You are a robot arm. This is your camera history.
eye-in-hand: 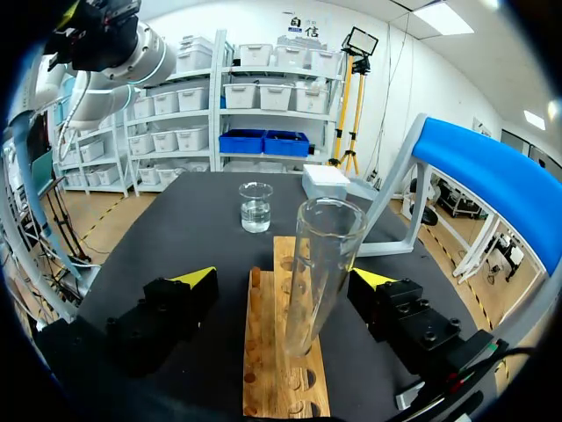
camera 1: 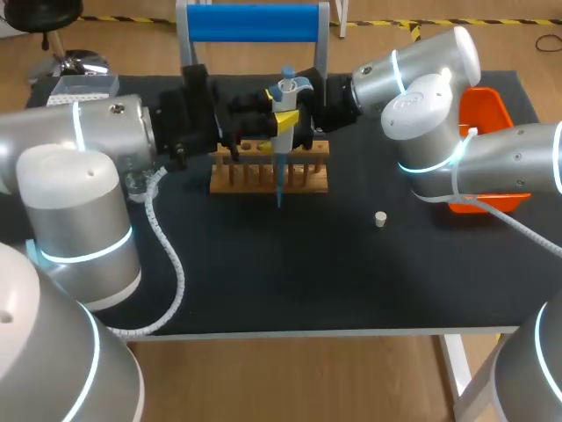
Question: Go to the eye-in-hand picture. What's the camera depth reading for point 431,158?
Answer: 0.183 m

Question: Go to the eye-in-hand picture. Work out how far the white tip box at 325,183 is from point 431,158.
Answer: 0.287 m

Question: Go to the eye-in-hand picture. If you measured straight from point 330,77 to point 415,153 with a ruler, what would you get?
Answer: 1.588 m

